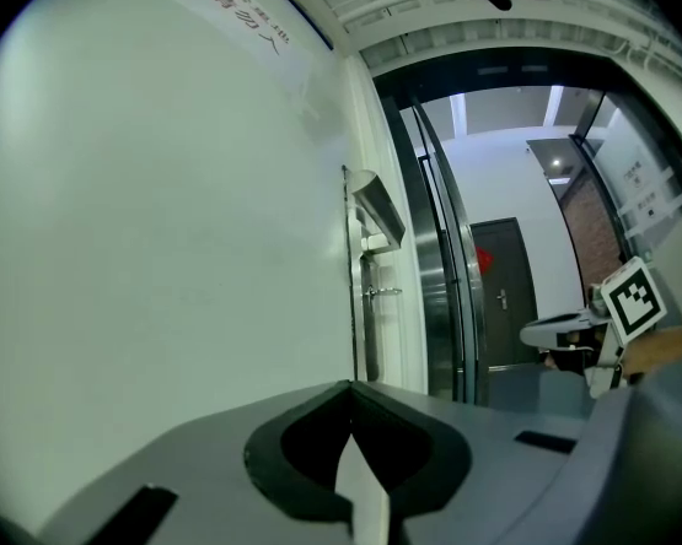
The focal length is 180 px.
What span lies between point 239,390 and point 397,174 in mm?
471

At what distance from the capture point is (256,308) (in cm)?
11.2

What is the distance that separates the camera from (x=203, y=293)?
0.086 metres

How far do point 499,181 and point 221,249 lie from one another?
14.195 feet

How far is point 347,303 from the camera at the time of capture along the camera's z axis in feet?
0.688

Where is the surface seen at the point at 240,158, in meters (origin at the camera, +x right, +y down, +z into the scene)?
(-0.074, -0.084, 0.117)

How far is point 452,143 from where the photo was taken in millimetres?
3172

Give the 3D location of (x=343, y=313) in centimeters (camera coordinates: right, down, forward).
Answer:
(0.3, 4.5, 19.9)

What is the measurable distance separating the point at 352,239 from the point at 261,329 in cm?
16.4

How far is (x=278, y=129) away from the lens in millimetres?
155

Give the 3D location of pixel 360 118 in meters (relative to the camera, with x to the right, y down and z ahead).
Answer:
(0.047, -0.400, 0.406)

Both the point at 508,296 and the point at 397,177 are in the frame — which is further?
the point at 508,296

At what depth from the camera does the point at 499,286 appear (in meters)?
2.399

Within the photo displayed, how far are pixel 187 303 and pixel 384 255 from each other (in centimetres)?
27.0

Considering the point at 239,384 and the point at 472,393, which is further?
the point at 472,393

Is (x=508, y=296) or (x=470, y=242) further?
(x=508, y=296)

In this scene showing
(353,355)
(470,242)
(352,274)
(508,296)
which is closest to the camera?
(353,355)

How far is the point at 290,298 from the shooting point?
0.461 ft

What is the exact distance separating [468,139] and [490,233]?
2.250 metres

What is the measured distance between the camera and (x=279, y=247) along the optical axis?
0.458 ft

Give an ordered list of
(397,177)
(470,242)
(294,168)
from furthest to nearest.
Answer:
(470,242) > (397,177) > (294,168)

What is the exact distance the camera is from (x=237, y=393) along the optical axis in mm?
86

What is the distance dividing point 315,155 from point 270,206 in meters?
0.117
